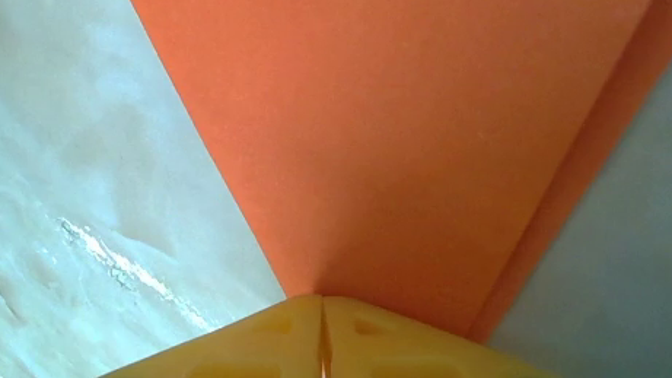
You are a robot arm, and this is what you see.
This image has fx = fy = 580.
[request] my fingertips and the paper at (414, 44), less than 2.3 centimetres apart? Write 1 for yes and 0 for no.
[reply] 0
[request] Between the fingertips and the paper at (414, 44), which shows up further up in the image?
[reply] the paper at (414, 44)
